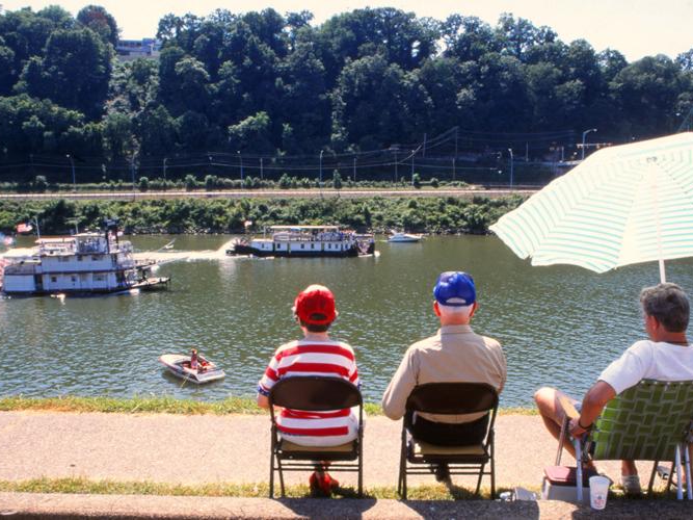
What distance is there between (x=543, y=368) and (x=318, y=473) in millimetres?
16550

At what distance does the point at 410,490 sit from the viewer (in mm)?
5335

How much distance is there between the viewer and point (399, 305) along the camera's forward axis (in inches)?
1208

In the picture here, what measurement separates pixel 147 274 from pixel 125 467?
124 ft

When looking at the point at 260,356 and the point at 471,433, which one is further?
the point at 260,356

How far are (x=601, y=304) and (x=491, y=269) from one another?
10766 mm

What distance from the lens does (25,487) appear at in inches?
226

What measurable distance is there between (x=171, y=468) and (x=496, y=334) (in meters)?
19.4

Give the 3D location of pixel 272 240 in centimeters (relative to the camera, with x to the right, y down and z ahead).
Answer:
(-548, -143, 5219)

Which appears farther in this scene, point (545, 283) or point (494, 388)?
point (545, 283)

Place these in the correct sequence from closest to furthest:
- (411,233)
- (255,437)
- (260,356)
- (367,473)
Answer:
1. (367,473)
2. (255,437)
3. (260,356)
4. (411,233)

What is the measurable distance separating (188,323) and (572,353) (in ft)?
48.8

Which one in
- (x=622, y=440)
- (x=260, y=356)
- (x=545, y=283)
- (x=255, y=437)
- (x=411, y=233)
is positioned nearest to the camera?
(x=622, y=440)

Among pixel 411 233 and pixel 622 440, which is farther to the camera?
pixel 411 233

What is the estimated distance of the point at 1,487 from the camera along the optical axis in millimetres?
5893

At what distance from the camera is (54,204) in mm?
73001

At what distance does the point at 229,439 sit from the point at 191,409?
1.36 m

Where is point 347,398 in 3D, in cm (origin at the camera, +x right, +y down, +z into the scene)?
(1, 93, 468)

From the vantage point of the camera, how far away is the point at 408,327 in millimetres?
26331

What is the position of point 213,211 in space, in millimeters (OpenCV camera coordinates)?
(-13646, -4962, 72130)

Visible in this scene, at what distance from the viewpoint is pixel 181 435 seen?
7.58 metres

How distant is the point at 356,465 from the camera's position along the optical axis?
558 centimetres

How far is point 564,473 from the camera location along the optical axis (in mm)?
4556
